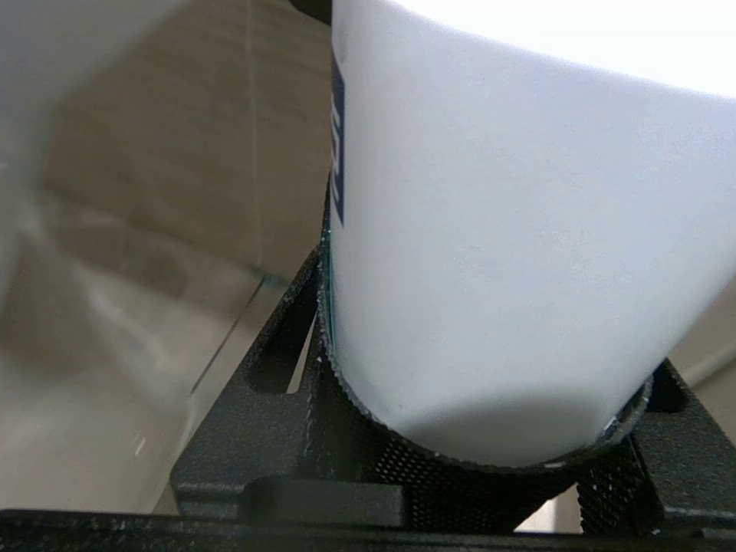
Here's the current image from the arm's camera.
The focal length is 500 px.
Input: the depth at the spot at pixel (722,490) (millimetres)? Leave out the unit.
Output: 66
Input: Looking at this photo, what's the depth of the spot at pixel (207,510) (millimetres)? Leave out the unit.
Output: 69
Input: Say the depth of the spot at pixel (247,169). Give it in millimetres. Leave out the unit.
Output: 414
Input: Based on this photo, what's the distance between the spot at pixel (66,196) and the spot at pixel (231,221) (millimetres)? Leave out the unit.
Output: 201
